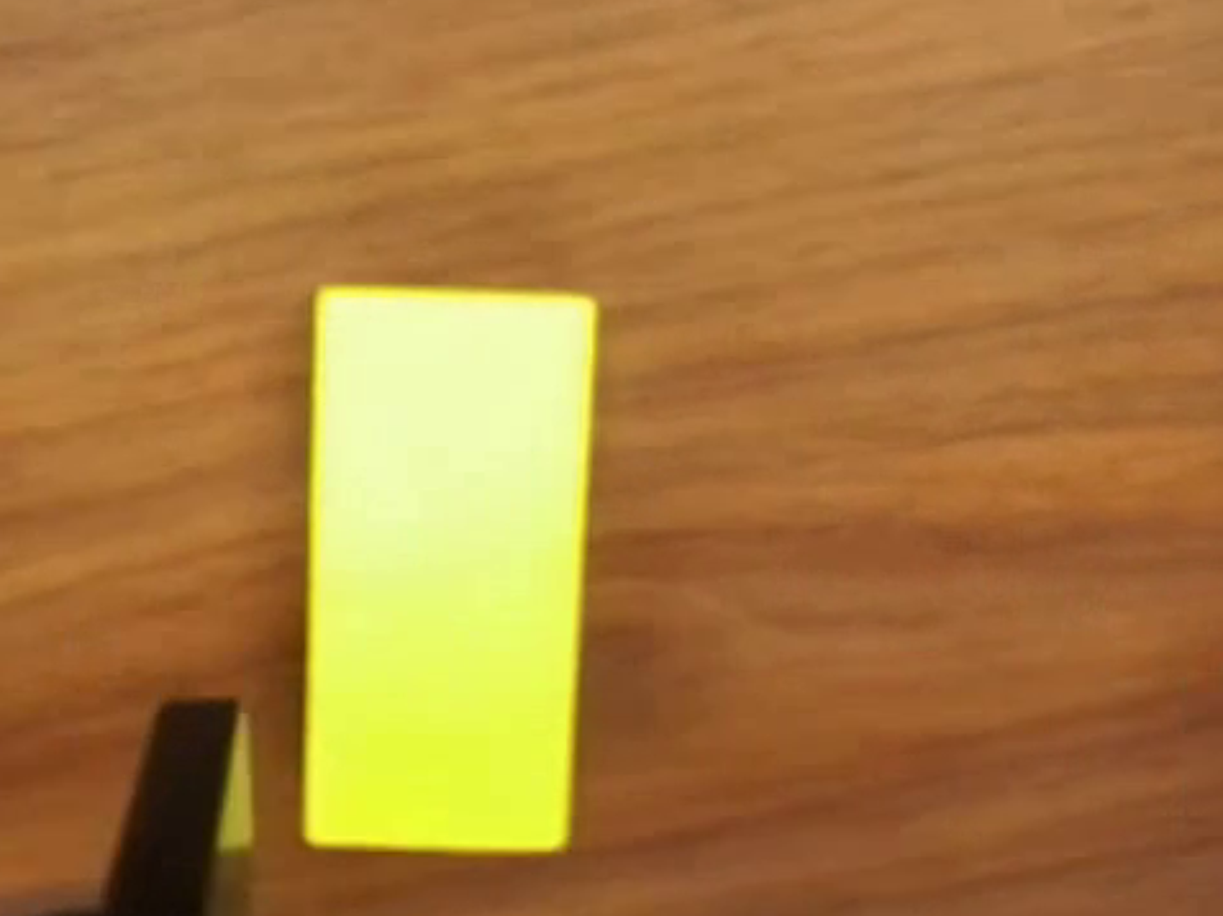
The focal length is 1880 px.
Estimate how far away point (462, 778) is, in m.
0.200
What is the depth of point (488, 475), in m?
0.194
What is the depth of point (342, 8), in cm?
19.7
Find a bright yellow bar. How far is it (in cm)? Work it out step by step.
Location: (455, 373)
Edges: (437, 850), (457, 291)
Size in the image = sqrt((457 - 437)**2 + (850 - 291)**2) = 559 px
Physical size ~ 5.9 cm
Depth = focal length * physical size / size in the image = 1880 * 5.9 / 559 = 19.8 cm
